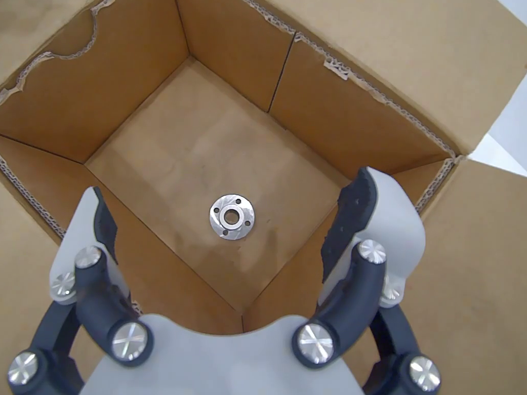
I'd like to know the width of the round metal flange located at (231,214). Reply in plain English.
Width-wise, the round metal flange located at (231,214) comes in at 2 inches.
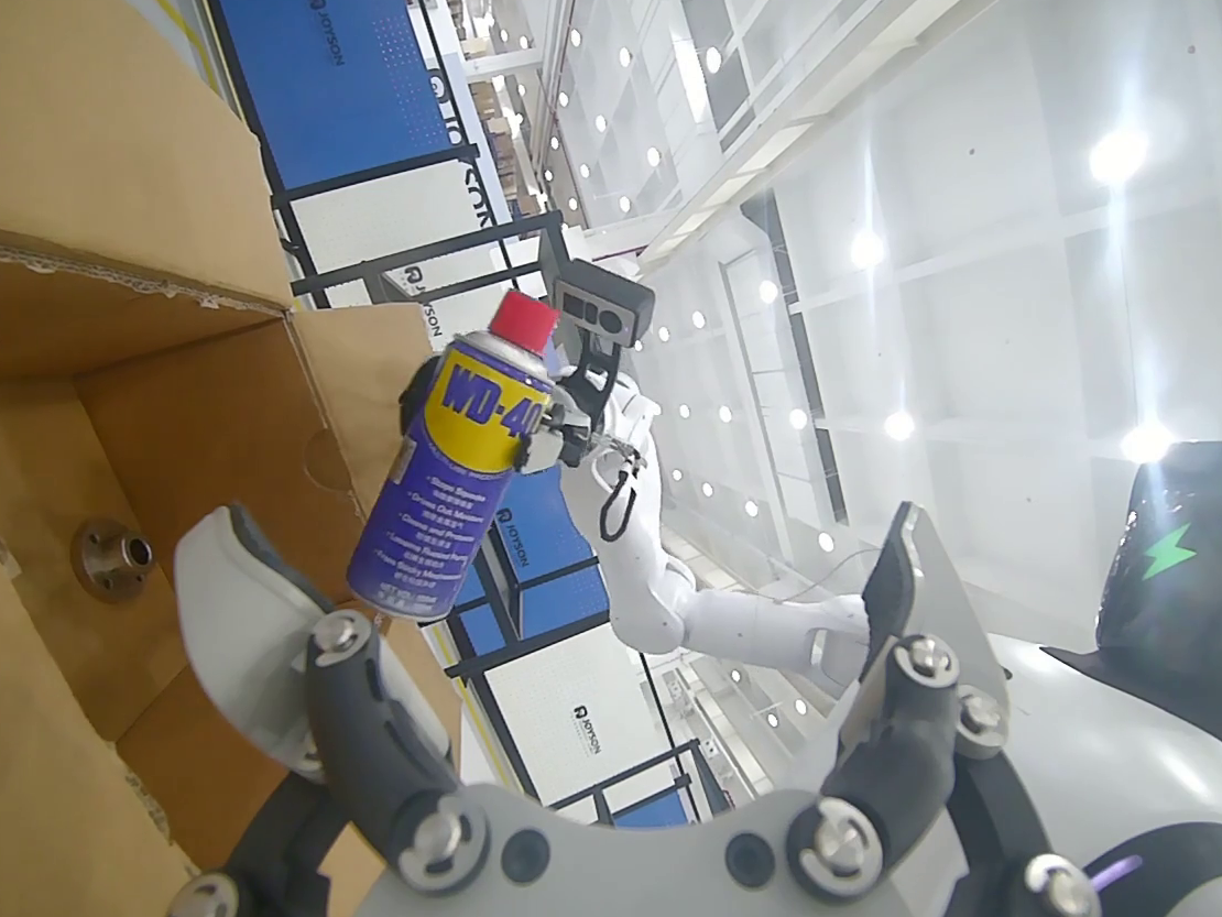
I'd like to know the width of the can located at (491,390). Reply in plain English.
Width-wise, the can located at (491,390) comes in at 2 inches.
